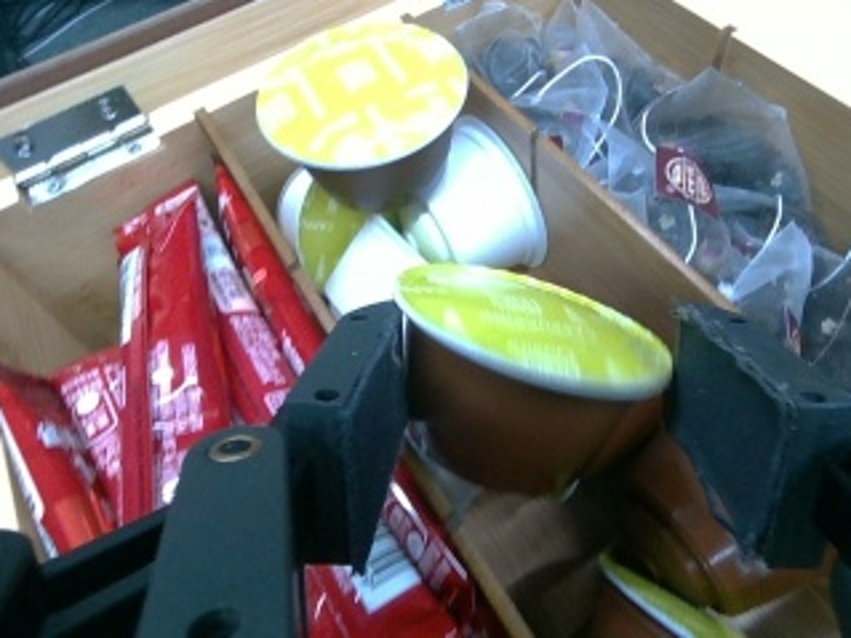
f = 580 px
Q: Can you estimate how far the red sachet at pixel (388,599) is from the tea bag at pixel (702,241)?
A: around 11.1cm
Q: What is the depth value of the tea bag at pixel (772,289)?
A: around 13.4cm
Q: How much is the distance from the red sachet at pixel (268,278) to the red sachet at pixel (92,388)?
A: around 4.5cm
